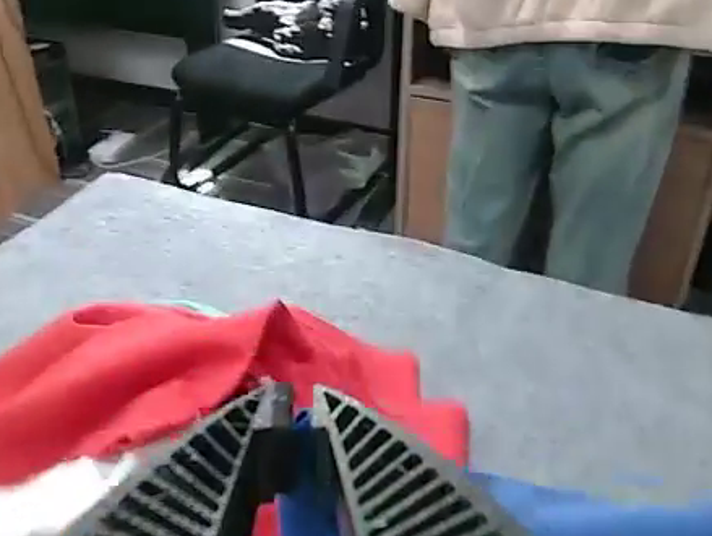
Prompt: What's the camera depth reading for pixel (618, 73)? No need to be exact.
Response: 96 cm

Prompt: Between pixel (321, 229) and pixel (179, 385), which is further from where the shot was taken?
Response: pixel (321, 229)

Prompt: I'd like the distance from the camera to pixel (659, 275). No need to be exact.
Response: 132 cm

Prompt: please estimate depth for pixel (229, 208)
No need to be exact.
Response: 68 cm

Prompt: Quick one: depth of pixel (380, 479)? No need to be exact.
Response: 10 cm

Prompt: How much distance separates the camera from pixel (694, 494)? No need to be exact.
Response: 44 cm

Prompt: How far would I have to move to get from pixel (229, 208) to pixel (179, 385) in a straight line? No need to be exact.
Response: 33 cm

